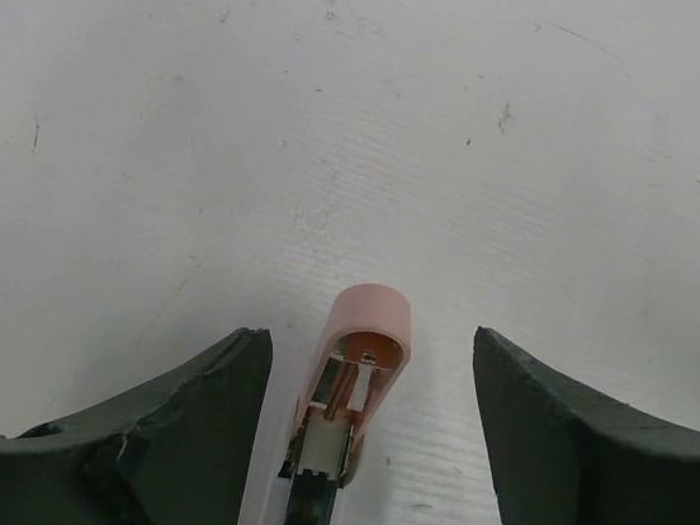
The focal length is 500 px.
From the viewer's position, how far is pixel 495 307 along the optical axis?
0.674 feet

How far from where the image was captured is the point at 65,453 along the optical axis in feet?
0.18

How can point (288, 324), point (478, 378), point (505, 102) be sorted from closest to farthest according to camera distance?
point (478, 378) → point (288, 324) → point (505, 102)

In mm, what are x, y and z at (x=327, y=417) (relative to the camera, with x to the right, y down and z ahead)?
(-7, 49, 154)

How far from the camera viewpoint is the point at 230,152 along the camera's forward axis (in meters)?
0.20

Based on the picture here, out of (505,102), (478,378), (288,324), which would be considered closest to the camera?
(478,378)

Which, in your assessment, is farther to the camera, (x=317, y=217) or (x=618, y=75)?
(x=618, y=75)

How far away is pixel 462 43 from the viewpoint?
240mm

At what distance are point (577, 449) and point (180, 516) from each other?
0.223 feet

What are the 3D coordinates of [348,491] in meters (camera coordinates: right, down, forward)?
(-0.001, 0.082, 0.175)

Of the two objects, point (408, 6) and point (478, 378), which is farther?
point (408, 6)

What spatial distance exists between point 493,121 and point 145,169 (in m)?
0.15

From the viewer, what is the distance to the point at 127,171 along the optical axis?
0.627 feet

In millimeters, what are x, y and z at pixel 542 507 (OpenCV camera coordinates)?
(35, 45, 87)

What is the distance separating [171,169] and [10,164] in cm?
5.5

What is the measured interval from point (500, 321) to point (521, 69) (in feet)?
0.42

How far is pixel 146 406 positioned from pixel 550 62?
245 mm

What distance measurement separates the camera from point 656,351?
0.21 m

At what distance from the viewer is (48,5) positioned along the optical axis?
0.667ft

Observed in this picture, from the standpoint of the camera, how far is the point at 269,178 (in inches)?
7.94

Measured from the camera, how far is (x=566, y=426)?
0.08 meters

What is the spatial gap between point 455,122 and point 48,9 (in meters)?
0.17

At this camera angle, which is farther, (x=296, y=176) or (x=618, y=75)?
(x=618, y=75)
